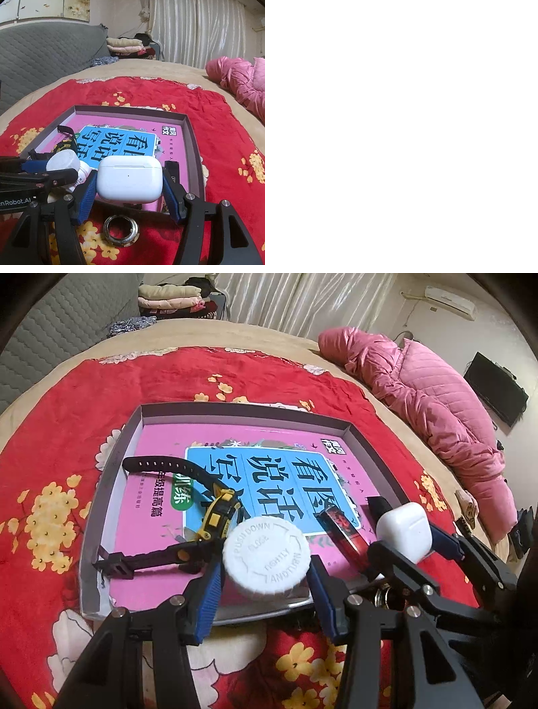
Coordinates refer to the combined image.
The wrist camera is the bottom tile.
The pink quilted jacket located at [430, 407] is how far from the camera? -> 49.0 centimetres
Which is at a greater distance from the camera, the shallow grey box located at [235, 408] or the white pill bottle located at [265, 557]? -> The shallow grey box
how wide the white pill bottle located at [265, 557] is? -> 4.7 centimetres
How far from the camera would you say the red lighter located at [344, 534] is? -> 17.3 centimetres
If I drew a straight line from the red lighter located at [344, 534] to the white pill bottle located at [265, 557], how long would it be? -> 9.7 centimetres
